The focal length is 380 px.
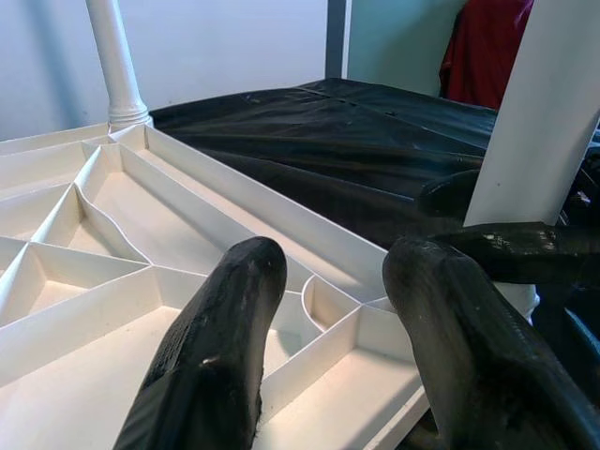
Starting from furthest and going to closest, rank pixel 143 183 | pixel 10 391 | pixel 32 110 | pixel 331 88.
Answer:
pixel 331 88
pixel 32 110
pixel 143 183
pixel 10 391

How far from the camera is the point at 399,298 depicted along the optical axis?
0.094 meters

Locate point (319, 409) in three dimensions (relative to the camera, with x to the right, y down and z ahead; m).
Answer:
(0.006, 0.079, 0.165)

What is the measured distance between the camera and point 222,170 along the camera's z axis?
331 millimetres

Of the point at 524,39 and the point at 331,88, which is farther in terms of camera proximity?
the point at 331,88

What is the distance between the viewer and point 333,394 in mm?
170

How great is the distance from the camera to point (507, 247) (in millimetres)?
139

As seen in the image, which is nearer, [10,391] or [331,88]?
[10,391]

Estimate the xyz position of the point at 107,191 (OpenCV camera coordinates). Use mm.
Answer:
(-181, -32, 346)

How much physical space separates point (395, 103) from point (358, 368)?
0.751 m

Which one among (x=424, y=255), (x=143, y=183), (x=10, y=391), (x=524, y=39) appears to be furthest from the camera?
(x=143, y=183)

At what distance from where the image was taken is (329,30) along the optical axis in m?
0.862

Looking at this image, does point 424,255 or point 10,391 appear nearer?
point 424,255

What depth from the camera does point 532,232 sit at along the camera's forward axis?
14.1 cm

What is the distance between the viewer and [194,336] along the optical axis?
62 millimetres

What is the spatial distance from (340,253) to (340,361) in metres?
0.074

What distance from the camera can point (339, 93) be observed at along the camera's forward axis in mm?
867

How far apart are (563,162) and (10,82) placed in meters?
0.603

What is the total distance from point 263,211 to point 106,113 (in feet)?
1.364

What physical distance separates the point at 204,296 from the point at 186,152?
1.093 feet

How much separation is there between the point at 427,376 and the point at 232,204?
0.866 feet

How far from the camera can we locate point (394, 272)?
9.6 cm

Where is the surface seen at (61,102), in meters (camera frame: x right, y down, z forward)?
(-0.340, -0.174, 0.524)
